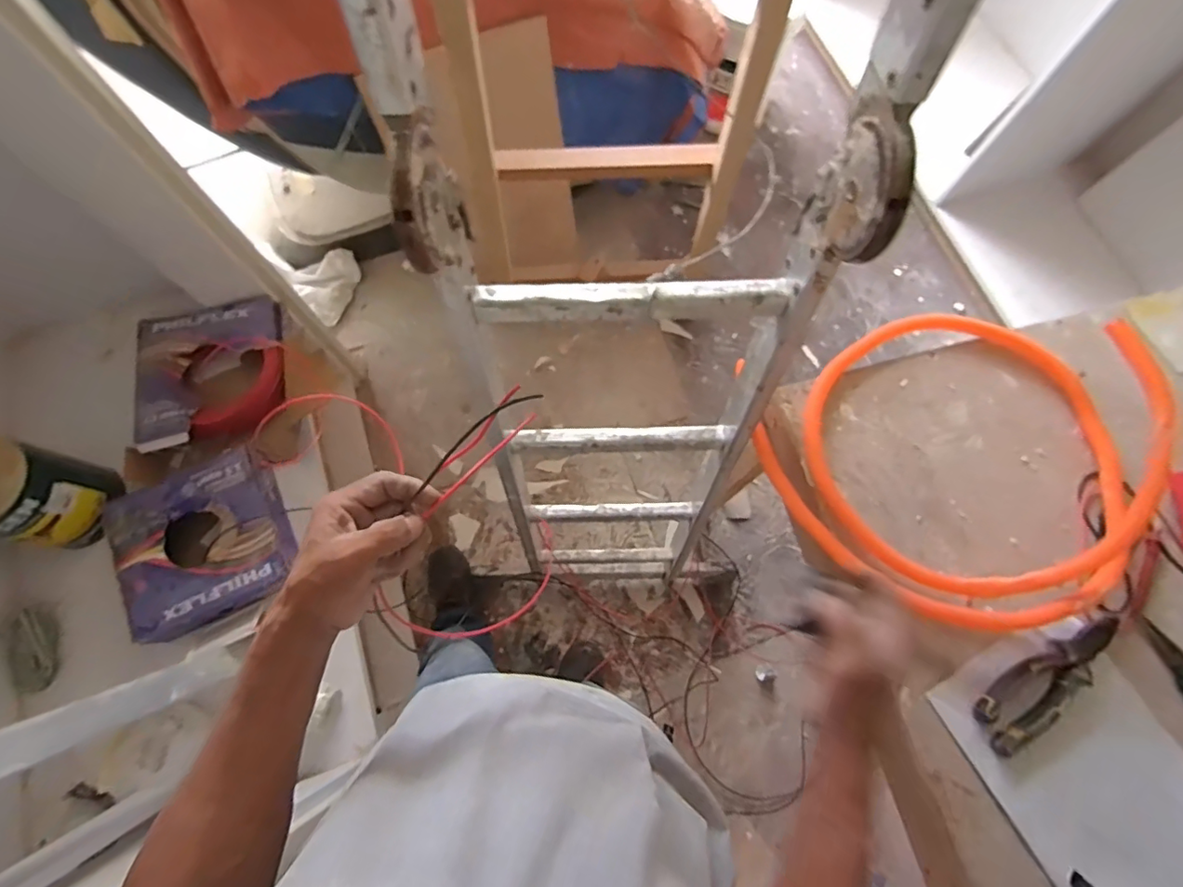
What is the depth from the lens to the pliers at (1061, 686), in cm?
60.2
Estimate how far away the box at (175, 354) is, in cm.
107.8
